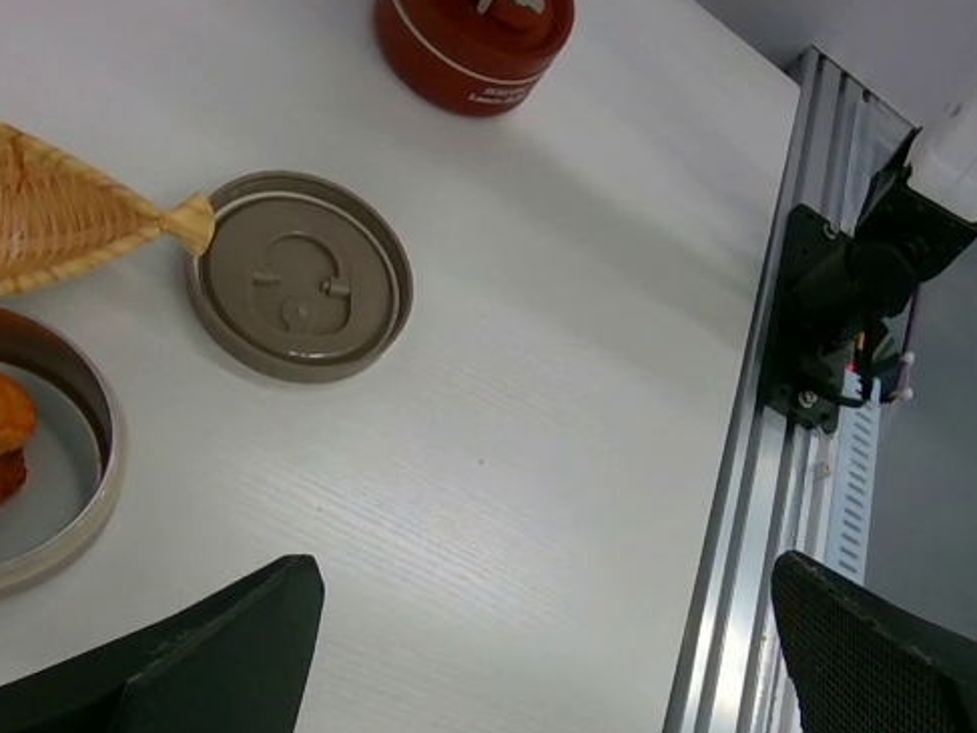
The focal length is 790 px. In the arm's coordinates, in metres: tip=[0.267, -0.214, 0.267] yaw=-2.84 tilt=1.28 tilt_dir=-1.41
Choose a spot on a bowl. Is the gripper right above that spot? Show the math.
Bowl: pixel (75, 392)
Where the gripper would land: (307, 697)
Error right in the picture ≈ -0.118 m
Error up in the picture ≈ 0.119 m
Picture right, in the arm's axes = (cos(yaw), sin(yaw)) = (cos(-2.84), sin(-2.84)) = (-0.955, -0.297)
Picture up, in the arm's axes = (-sin(yaw), cos(yaw)) = (0.297, -0.955)
Move = error right × picture right + error up × picture up = -0.118 × (-0.955, -0.297) + 0.119 × (0.297, -0.955) = (0.148, -0.079) m
New position = tip + move = (0.267, -0.214) + (0.148, -0.079) = (0.415, -0.293) m
Distance to move = √(0.148² + (-0.079)²) = 0.168 m
Lined up (within 0.02 m)? 0.168 ≥ 0.02, so no
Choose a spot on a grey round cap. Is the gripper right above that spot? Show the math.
Grey round cap: pixel (303, 280)
Where the gripper would land: (307, 697)
Error right in the picture ≈ -0.028 m
Error up in the picture ≈ 0.213 m
Picture right, in the arm's axes = (cos(yaw), sin(yaw)) = (cos(-2.84), sin(-2.84)) = (-0.955, -0.297)
Picture up, in the arm's axes = (-sin(yaw), cos(yaw)) = (0.297, -0.955)
Move = error right × picture right + error up × picture up = -0.028 × (-0.955, -0.297) + 0.213 × (0.297, -0.955) = (0.090, -0.195) m
New position = tip + move = (0.267, -0.214) + (0.090, -0.195) = (0.357, -0.409) m
Distance to move = √(0.090² + (-0.195)²) = 0.215 m
Lined up (within 0.02 m)? 0.215 ≥ 0.02, so no
